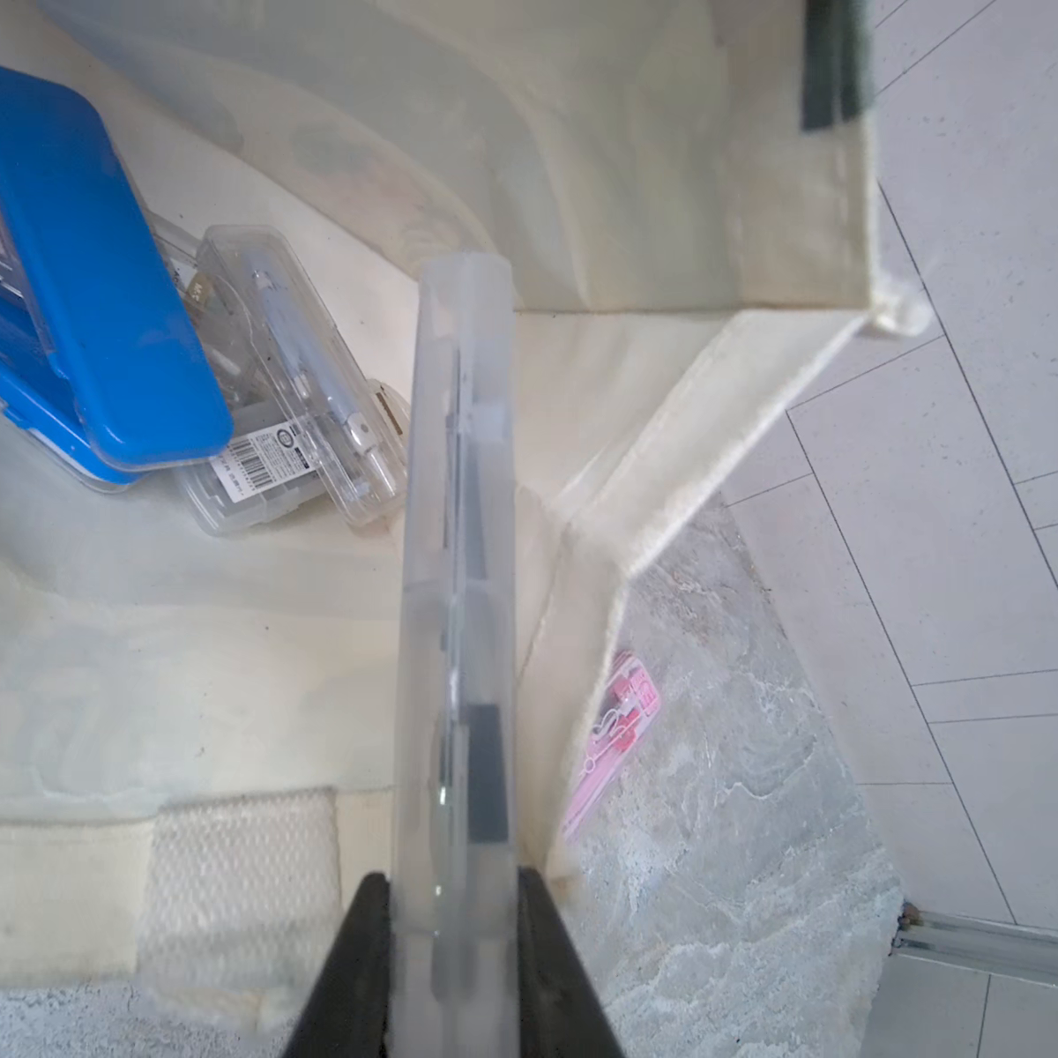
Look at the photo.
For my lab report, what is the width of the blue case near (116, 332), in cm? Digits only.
5.2

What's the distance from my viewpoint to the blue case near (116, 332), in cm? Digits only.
21.9

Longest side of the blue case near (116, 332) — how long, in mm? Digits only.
156

